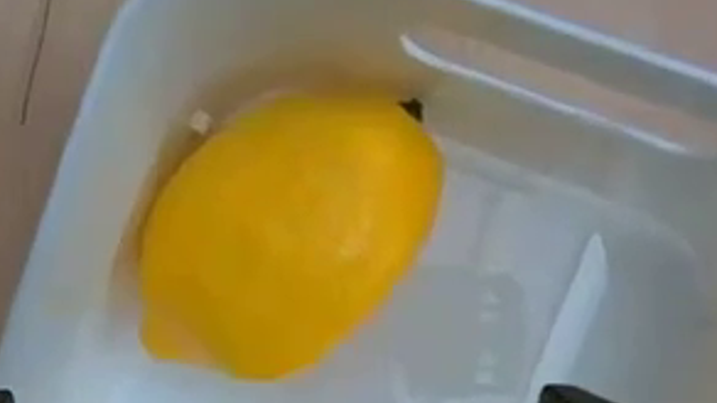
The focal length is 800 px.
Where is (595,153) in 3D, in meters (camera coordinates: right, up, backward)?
(0.053, 0.010, -0.201)

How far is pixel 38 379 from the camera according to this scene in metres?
0.134

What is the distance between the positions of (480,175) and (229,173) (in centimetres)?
7.2

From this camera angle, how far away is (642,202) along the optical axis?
0.661 feet

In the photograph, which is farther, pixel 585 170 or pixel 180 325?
pixel 585 170

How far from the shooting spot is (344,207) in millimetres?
146

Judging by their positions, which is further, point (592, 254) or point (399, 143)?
point (592, 254)

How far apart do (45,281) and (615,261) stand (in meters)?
0.135

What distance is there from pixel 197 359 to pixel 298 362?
0.021 metres

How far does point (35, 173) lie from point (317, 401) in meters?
0.091

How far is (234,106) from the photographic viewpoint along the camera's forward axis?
18.1cm

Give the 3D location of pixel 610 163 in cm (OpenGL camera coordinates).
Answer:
(5.6, 0.8, -20.1)

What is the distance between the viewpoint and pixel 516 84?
0.200 metres

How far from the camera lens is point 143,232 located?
155mm

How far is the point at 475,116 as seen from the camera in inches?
7.49

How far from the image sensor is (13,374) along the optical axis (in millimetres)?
116
